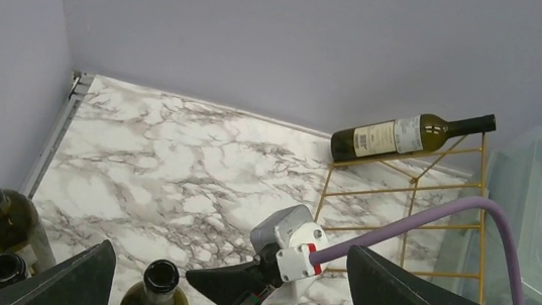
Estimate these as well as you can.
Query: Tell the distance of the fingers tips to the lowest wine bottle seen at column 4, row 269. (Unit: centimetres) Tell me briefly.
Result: I estimate 23.8 centimetres.
